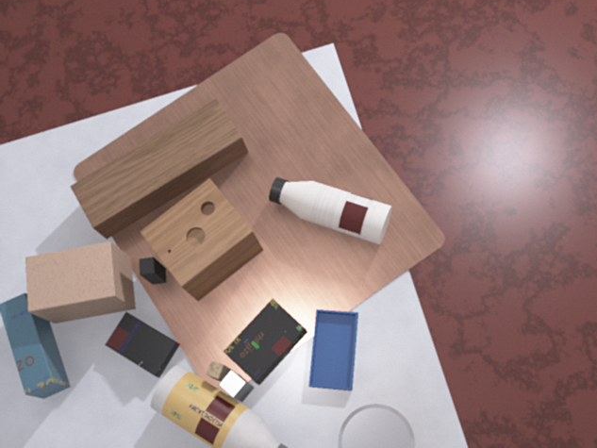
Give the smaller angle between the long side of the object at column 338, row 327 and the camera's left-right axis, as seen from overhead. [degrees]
84
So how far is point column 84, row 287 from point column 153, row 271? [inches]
3
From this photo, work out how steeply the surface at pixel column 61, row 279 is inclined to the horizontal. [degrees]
0
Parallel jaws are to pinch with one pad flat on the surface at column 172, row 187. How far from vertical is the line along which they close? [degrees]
90
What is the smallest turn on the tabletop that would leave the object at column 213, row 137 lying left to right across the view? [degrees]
31
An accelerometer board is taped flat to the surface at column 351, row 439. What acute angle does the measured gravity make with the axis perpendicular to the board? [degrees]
0
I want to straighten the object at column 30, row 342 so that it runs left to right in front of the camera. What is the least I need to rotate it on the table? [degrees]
67
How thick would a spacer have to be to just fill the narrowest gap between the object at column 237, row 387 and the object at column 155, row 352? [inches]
3
